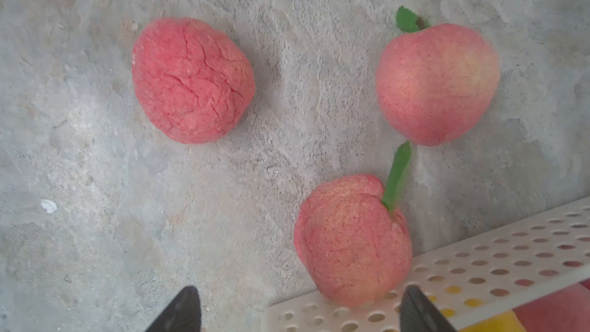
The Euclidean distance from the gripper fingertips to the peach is 64 mm.
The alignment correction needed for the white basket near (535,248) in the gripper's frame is 135 mm to the right and 49 mm down.
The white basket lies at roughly 175 mm from the camera.
